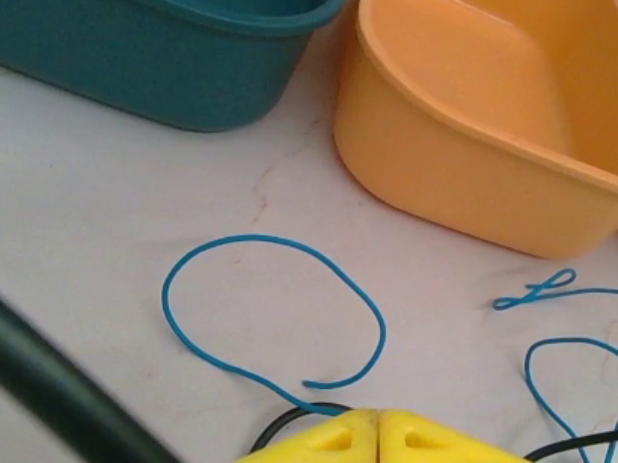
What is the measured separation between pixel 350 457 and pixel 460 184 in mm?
171

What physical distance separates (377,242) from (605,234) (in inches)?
4.00

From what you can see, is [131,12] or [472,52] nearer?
[131,12]

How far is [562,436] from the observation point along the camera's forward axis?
0.699 feet

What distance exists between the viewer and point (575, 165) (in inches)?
8.24

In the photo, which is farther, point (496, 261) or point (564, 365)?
point (496, 261)

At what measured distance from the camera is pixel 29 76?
9.42 inches

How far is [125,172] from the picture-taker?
0.226 meters

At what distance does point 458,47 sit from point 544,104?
65 mm

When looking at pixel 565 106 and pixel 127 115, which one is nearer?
pixel 127 115

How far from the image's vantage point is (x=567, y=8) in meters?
0.376

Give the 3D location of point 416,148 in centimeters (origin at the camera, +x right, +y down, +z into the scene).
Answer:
(4.1, -3.2, 22.3)

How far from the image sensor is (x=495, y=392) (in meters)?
0.216

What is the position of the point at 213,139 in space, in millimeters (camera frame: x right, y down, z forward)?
(-39, -38, 250)

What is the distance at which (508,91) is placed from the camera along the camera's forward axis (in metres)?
0.354

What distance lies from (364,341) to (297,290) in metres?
0.030

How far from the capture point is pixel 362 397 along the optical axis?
0.198m

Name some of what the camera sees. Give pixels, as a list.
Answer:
- thick black cable [36, 358]
